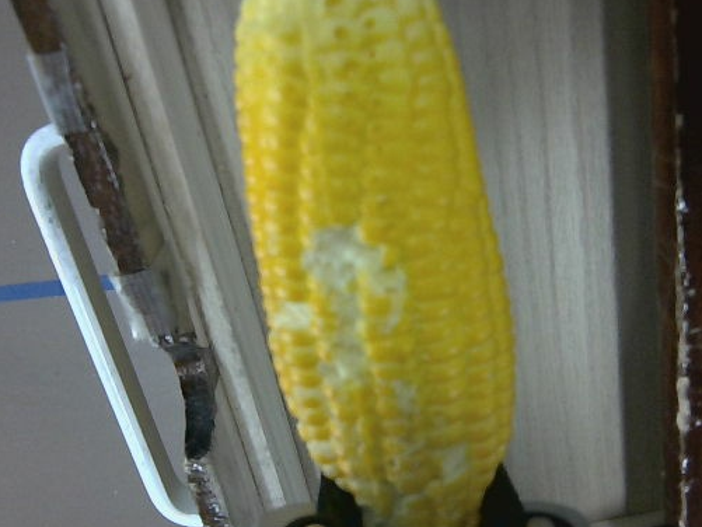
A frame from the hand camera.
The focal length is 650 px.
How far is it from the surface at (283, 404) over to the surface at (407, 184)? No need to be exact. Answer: 6 inches
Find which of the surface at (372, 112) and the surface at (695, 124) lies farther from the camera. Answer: the surface at (695, 124)
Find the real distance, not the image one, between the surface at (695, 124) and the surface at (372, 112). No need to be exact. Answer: 4 inches
